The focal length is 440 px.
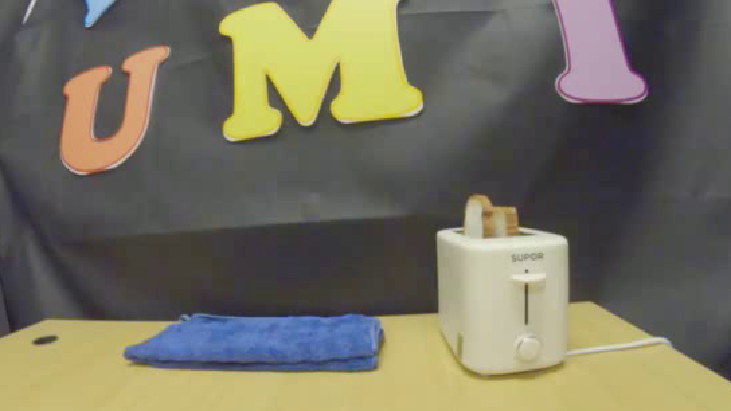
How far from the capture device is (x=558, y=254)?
17.85 inches

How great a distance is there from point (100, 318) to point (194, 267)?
31.5 centimetres

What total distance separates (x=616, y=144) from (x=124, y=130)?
93.4 cm

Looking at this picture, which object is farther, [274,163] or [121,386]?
[274,163]

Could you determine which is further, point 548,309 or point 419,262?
point 419,262

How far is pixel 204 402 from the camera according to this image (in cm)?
40.9

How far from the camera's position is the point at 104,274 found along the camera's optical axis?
83.9 centimetres

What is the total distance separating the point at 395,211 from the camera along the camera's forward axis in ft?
2.376

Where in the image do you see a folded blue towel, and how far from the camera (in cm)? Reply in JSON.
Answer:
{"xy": [255, 341], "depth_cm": 52.9}

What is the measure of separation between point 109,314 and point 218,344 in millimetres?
495

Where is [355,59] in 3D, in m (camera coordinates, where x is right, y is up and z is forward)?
(-0.015, 0.294, 0.744)

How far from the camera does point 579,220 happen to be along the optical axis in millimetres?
671

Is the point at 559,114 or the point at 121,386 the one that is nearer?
the point at 121,386

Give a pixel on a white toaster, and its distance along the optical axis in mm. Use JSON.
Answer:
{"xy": [504, 301], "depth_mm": 449}

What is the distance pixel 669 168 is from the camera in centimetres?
62.1

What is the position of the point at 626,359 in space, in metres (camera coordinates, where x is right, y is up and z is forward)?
(0.330, -0.195, 0.452)

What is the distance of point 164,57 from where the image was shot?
0.836 metres

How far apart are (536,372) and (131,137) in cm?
88.2

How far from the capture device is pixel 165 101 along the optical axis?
32.35 inches
